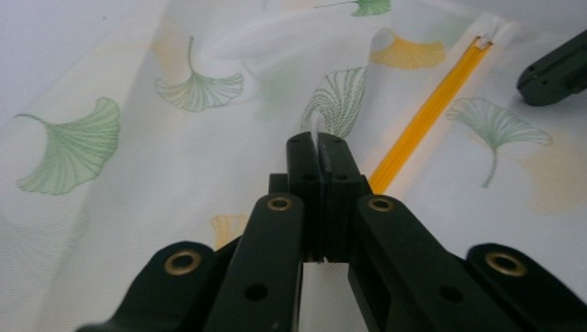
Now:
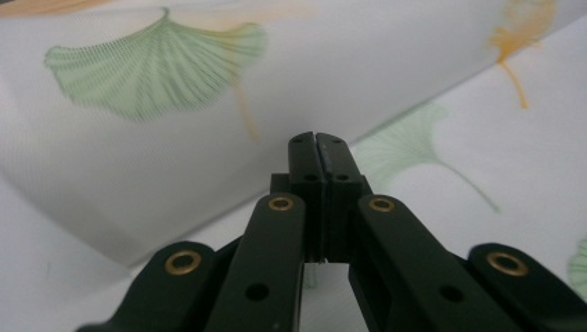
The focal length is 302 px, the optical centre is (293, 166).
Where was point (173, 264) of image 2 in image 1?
on the gripper
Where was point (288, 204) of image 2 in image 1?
on the gripper
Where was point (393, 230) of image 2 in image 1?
on the gripper
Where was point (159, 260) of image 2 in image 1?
on the gripper
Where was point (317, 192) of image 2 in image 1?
on the gripper
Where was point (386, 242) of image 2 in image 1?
on the gripper
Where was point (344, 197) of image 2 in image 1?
on the gripper
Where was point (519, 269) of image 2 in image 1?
on the gripper
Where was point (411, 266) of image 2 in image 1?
on the gripper
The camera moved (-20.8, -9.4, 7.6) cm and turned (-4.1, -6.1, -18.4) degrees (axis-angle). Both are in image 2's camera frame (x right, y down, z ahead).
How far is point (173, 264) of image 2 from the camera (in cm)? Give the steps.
In image 1: it moves with the camera, so can't triangulate
Estimated depth ≈ 6.0 cm
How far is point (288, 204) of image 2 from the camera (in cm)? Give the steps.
In image 1: it moves with the camera, so can't triangulate
Estimated depth ≈ 7.8 cm
